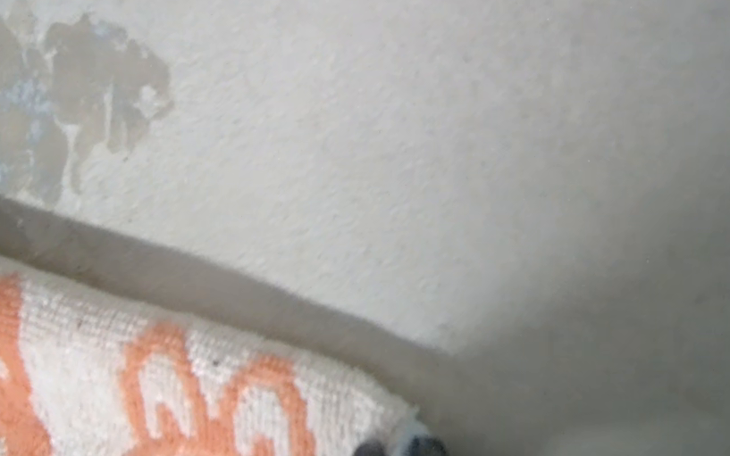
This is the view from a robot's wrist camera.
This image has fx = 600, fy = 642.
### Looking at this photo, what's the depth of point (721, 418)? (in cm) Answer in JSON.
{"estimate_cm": 8.7}

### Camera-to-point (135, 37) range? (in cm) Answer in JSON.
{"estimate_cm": 12.7}

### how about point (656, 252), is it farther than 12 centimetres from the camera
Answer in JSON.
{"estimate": false}

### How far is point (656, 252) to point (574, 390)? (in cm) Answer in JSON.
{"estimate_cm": 2.4}

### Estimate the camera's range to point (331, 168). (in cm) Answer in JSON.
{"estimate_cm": 11.0}

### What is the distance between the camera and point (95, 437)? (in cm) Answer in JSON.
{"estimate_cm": 12.9}

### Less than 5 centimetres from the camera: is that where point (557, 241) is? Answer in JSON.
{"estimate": false}

